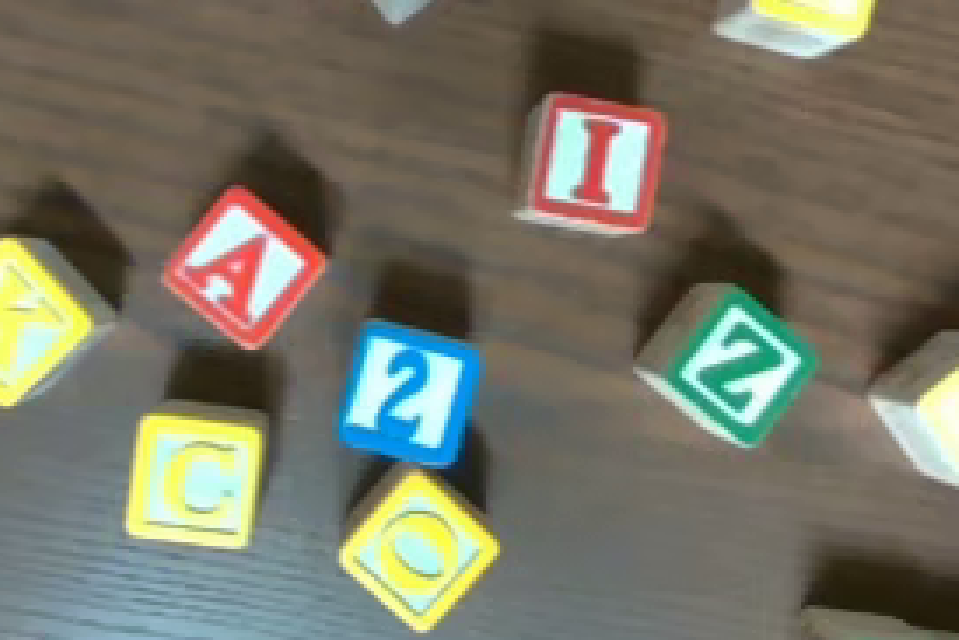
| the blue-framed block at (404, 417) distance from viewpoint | 28 cm |
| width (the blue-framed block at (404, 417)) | 3 cm |
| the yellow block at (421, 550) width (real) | 3 cm |
